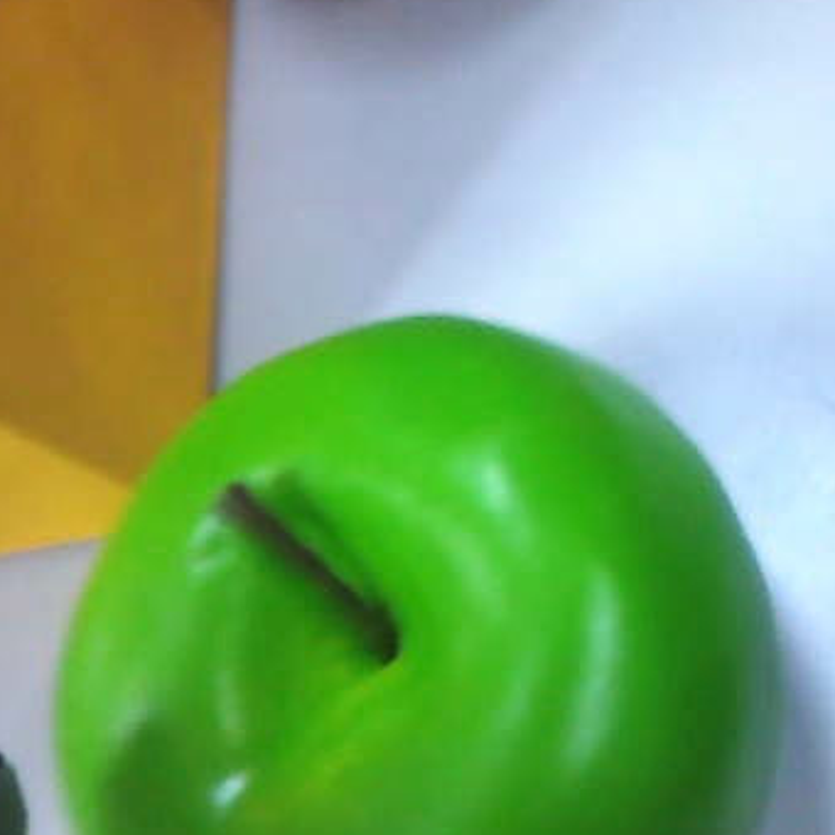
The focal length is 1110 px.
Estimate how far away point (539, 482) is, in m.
0.109
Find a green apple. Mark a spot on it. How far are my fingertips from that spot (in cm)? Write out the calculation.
Where the fingertips would meet: pixel (450, 767), depth ≈ 9.6 cm
Green apple: pixel (421, 634), depth ≈ 10.8 cm
Ahead = object depth - fingertip depth = 10.8 - 9.6 = 1.2 cm
Right of the fingertips ≈ -0.4 cm
Down from the fingertips ≈ -0.8 cm
Total distance = √(ahead² + right² + down²) = √(1.2² + (-0.4)² + (-0.8)²) = 1.5 cm
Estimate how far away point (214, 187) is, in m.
0.232
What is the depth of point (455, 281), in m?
0.209
